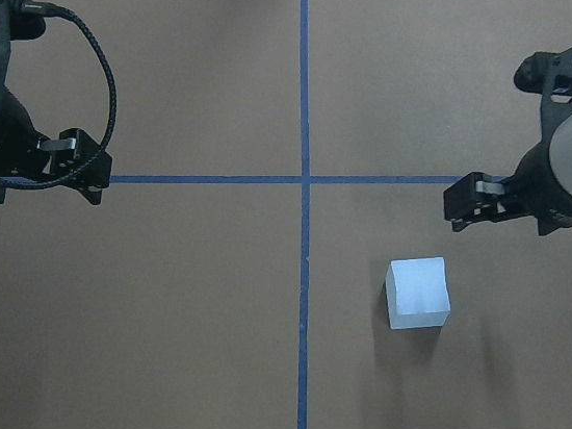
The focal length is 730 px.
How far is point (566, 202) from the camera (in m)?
0.571
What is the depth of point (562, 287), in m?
0.854
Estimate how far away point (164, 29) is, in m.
0.978
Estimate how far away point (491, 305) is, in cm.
84.4
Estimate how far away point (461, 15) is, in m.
0.990
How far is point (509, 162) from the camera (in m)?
0.907
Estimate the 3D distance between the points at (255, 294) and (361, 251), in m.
0.135
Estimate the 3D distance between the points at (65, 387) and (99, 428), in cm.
6.0
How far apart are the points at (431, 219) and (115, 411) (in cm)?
42.8
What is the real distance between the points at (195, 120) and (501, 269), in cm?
42.6
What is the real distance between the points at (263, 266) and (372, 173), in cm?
18.0
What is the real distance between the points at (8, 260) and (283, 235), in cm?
32.4
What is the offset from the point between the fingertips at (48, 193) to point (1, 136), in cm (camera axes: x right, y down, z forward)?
2.3, -2.5, -15.0
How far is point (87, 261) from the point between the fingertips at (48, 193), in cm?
19.9
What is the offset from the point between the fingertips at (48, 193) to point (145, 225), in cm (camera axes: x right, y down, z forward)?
3.9, 1.8, 20.6
